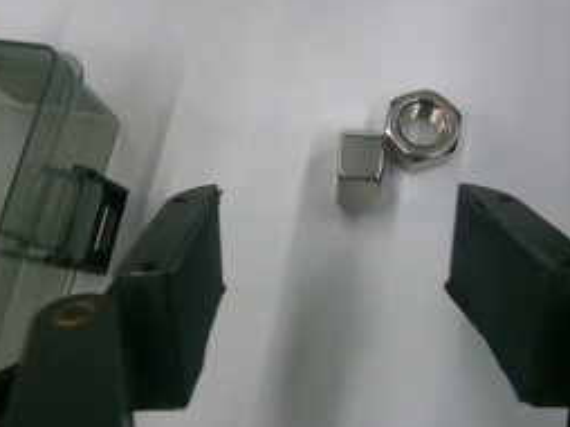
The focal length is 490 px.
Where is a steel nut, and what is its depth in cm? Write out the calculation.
Position in the image: (425, 120)
Edges: (417, 169), (428, 91)
Size in pixels = sqrt((428 - 417)^2 + (169 - 91)^2) = 79 px
True size ≈ 2.3 cm
Distance from the camera = focal length * true size / size in pixels = 490 * 2.3 / 79 = 14.3 cm
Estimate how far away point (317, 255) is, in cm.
14.6
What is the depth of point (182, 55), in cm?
16.7
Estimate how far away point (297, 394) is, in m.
0.136
